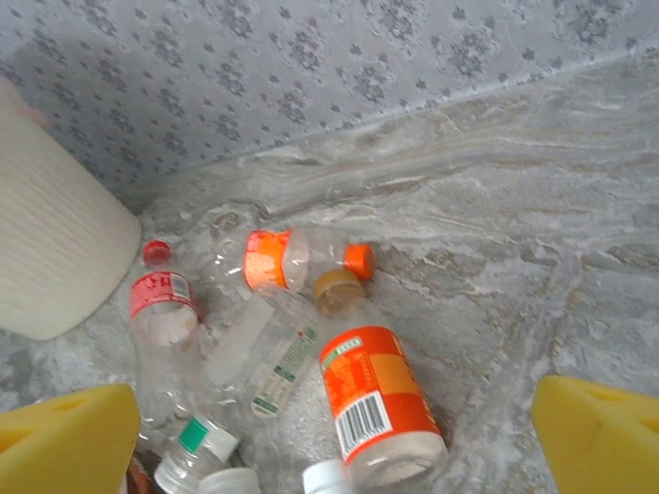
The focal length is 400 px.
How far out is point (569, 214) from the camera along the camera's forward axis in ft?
1.008

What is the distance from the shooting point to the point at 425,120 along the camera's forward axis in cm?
45.5

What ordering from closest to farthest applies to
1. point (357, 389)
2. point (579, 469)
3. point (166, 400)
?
point (579, 469) → point (357, 389) → point (166, 400)

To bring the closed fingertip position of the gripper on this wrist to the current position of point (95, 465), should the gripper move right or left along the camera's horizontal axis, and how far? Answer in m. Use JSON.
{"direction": "left", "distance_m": 0.048}

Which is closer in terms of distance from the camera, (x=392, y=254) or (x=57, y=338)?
(x=392, y=254)

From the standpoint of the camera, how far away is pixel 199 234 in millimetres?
526

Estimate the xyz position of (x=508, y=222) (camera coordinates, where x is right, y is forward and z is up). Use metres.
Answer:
(0.145, 0.328, 0.020)

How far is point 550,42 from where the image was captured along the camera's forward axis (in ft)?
1.331

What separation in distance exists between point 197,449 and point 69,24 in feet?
1.791

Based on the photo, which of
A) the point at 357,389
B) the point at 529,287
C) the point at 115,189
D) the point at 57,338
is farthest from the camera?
the point at 115,189

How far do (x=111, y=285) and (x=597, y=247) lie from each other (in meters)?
0.537

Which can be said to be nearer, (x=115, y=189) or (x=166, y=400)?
(x=166, y=400)

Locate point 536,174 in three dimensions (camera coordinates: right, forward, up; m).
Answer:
(0.177, 0.344, 0.063)

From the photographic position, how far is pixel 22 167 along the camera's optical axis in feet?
1.427

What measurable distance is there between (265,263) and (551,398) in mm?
291

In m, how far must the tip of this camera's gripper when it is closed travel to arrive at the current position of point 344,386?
0.156

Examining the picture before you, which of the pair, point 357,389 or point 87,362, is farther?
point 87,362

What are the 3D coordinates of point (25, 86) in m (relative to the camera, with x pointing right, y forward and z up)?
(-0.478, 0.623, 0.251)

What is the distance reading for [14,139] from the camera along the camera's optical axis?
0.437m

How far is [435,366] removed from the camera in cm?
28.5

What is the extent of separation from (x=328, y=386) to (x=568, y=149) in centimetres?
28.3

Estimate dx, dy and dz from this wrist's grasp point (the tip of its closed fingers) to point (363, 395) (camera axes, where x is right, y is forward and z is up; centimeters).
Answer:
(1.8, 13.7, -5.0)

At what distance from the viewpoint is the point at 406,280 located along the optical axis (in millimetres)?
339

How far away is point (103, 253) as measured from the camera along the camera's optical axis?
0.513 metres

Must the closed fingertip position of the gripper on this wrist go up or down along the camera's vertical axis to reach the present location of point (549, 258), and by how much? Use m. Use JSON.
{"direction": "up", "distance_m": 0.027}

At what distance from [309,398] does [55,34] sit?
0.577 meters

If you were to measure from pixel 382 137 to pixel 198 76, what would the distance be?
0.266 m
